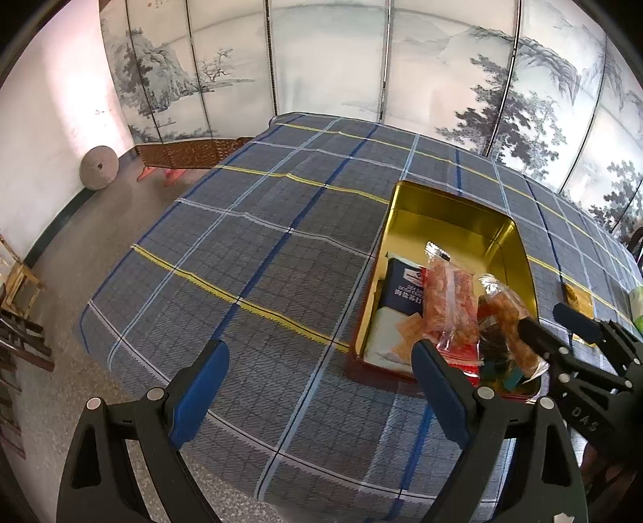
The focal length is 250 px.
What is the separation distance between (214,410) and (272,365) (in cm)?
6.8

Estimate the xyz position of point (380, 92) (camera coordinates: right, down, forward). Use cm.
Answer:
(25.5, -76.6, 82.3)

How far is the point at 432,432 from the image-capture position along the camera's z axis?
16.4 cm

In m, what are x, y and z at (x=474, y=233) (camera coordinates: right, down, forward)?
(0.218, -0.057, 0.298)

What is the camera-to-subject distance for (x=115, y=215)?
55.21 inches

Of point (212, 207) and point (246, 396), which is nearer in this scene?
point (246, 396)

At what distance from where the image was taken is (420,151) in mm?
455

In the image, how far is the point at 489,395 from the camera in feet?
0.204

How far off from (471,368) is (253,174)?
0.404 metres

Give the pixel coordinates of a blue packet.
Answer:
(404, 290)

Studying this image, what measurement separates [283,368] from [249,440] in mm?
71

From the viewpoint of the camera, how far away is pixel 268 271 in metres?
0.264

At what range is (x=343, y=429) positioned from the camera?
0.171 m

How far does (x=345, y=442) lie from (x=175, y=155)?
1951 millimetres

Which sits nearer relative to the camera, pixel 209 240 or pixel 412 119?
pixel 209 240

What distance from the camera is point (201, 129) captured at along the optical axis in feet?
4.004

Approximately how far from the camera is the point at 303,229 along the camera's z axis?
11.94 inches

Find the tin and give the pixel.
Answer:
[454, 193]

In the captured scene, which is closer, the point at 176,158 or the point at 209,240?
the point at 209,240
